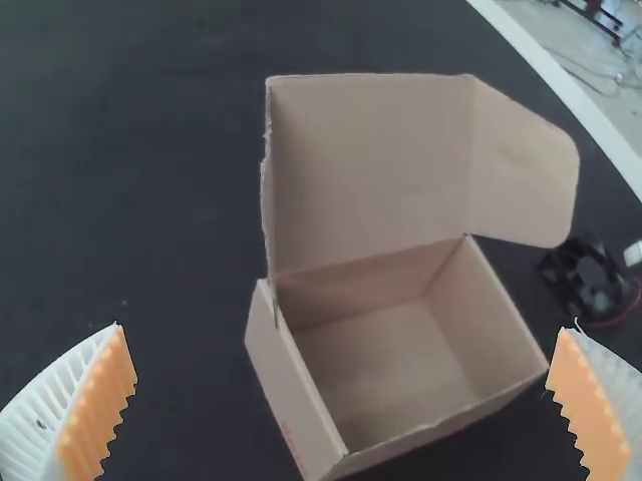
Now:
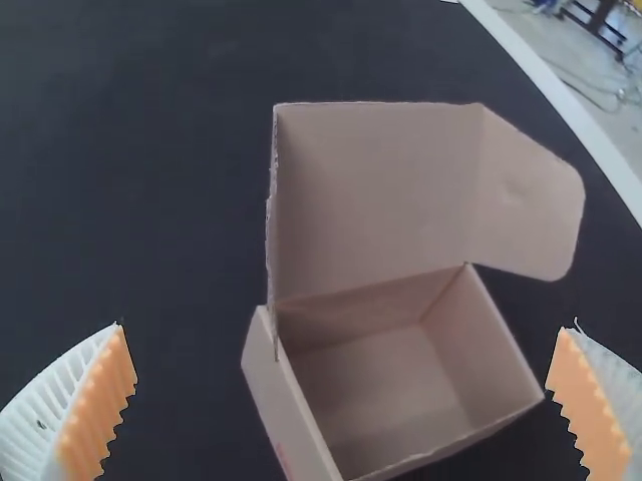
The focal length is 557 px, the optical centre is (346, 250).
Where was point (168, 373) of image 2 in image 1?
[171, 353]
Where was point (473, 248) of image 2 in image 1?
[471, 217]
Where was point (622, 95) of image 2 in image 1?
[620, 79]
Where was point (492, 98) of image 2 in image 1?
[488, 80]
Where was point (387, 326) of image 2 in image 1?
[389, 301]
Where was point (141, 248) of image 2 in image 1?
[143, 232]
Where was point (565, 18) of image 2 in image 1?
[561, 5]
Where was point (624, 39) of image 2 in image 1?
[620, 24]
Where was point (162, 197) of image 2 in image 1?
[162, 183]
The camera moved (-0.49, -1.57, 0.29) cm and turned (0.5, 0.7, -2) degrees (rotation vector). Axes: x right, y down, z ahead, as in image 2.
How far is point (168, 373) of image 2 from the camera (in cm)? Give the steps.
In image 1: (171, 353)
Lens distortion: too large to triangulate
Depth by eye: about 38.5 cm
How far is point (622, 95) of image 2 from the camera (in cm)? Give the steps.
In image 1: (620, 79)
Lens distortion: too large to triangulate
Depth by eye: about 362.6 cm
